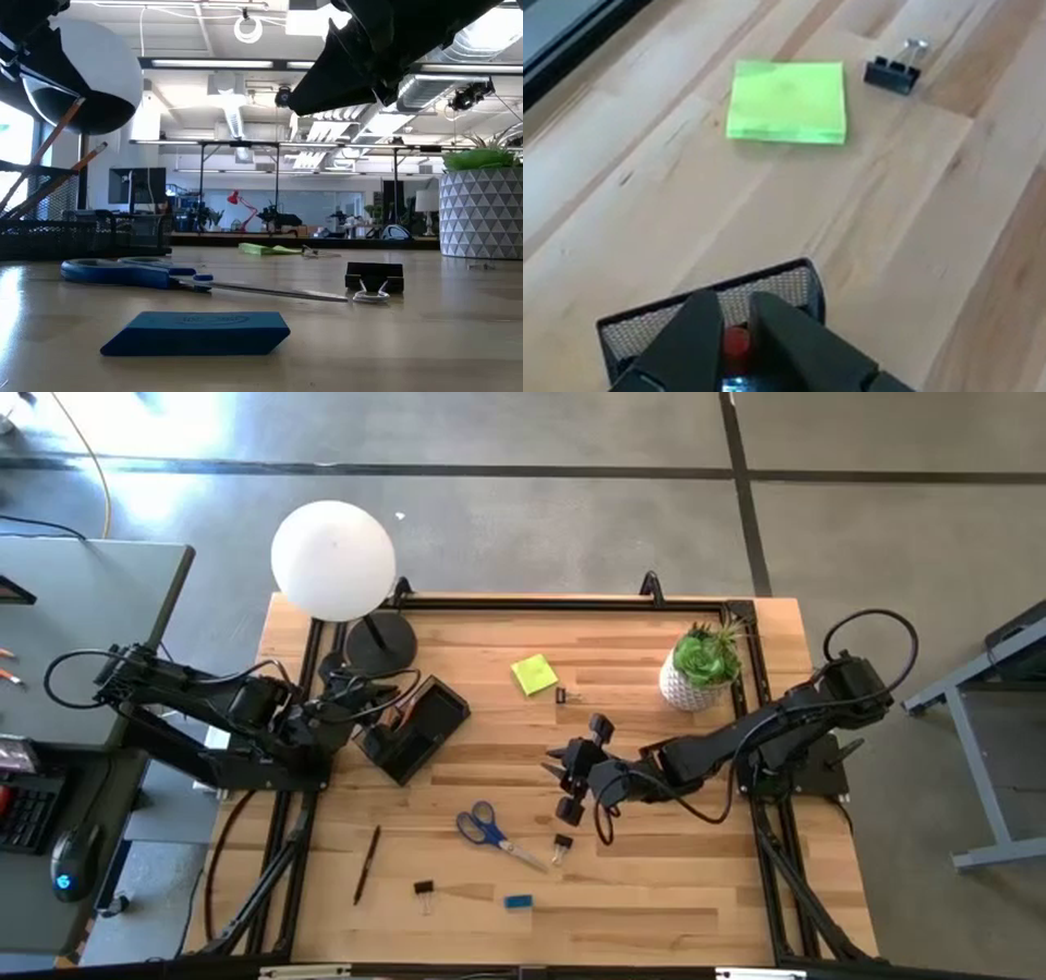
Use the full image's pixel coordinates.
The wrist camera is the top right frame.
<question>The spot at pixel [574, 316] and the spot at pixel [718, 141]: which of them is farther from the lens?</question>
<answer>The spot at pixel [718, 141]</answer>
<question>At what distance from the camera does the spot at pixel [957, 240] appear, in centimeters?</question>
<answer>36.0 cm</answer>
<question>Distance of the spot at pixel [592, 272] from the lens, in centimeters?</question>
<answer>34.6 cm</answer>
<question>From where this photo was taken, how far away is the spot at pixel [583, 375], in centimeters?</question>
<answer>30.7 cm</answer>
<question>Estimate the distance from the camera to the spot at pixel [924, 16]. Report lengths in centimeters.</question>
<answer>48.9 cm</answer>
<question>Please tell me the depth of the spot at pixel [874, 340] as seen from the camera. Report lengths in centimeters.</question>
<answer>32.3 cm</answer>
